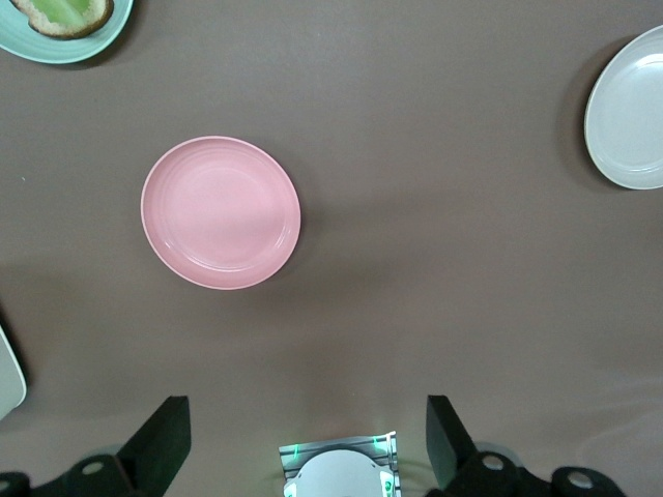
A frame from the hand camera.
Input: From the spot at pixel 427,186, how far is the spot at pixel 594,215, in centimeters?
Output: approx 24.5 cm
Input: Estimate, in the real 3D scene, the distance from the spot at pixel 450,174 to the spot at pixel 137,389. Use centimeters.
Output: They're about 55.3 cm apart.
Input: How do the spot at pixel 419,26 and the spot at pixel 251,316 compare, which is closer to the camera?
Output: The spot at pixel 419,26 is closer to the camera.
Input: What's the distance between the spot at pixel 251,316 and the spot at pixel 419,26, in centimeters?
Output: Approximately 43.3 cm.
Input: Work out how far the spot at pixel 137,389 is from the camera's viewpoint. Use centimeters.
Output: Approximately 60.4 cm.
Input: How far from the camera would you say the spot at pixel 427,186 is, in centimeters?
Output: Somewhere near 53.1 cm.
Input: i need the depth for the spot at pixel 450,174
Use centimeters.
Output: Maybe 52.7 cm.
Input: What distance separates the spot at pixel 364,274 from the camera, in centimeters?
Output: 56.6 cm, roughly.
